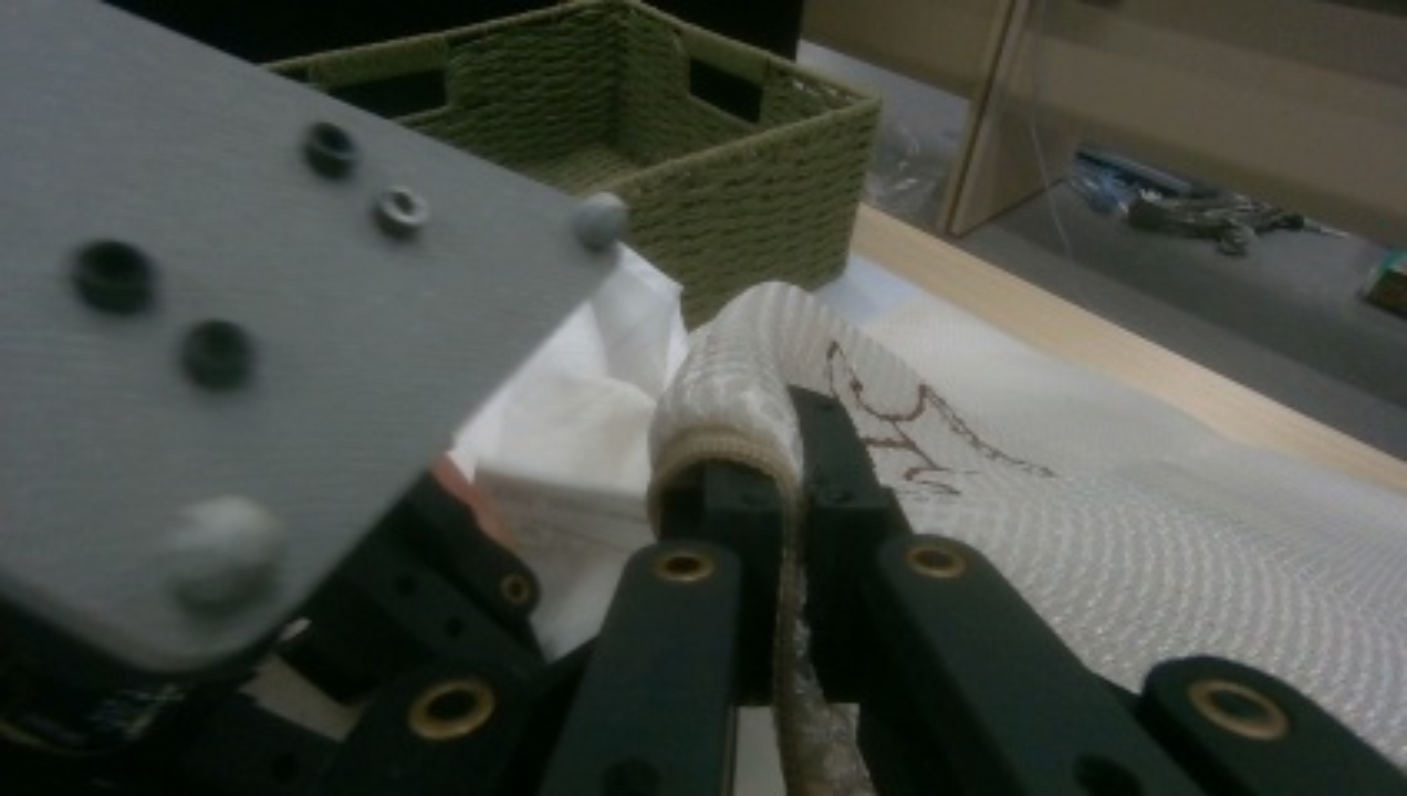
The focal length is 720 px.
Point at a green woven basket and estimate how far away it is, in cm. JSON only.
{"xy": [572, 107], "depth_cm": 56.7}
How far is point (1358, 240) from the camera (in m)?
2.069
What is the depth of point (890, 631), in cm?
6.7
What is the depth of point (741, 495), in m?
0.083
